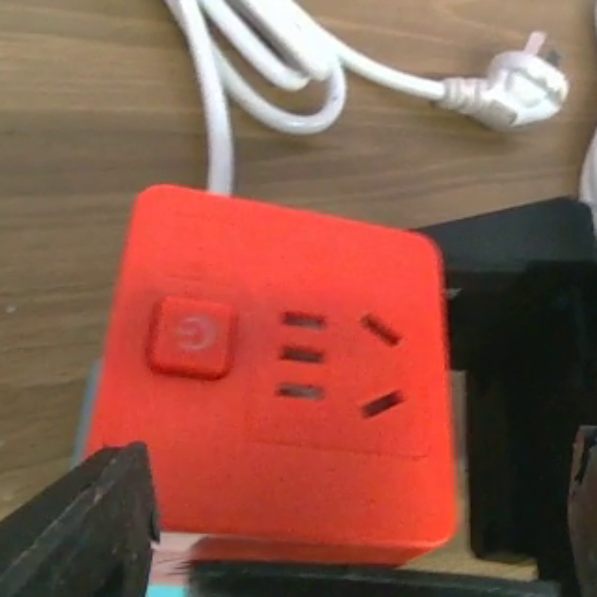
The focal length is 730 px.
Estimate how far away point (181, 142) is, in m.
0.237
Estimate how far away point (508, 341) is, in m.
0.177
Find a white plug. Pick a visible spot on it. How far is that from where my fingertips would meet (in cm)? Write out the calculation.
Where the fingertips would meet: pixel (363, 490), depth ≈ 9.5 cm
White plug: pixel (519, 92), depth ≈ 29.9 cm
Forward = object depth − fingertip depth = 29.9 − 9.5 = 20.4 cm
Right of the fingertips ≈ 6.5 cm
Down from the fingertips ≈ -9.0 cm
Total distance = √(forward² + right² + down²) = √(20.4² + 6.5² + (-9.0)²) = 23.2 cm
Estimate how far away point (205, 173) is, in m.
0.237
